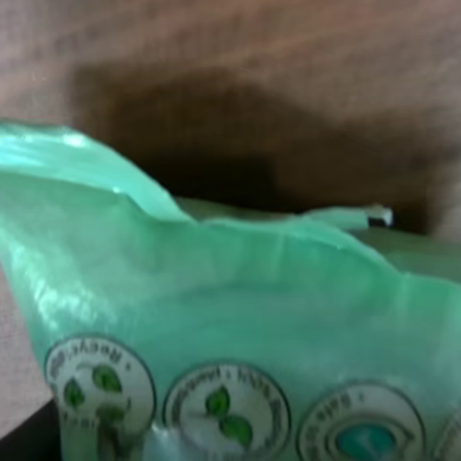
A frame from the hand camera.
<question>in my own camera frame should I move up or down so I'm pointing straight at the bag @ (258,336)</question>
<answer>Up</answer>
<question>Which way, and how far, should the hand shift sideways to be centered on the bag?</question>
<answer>Right: 0.2 cm</answer>
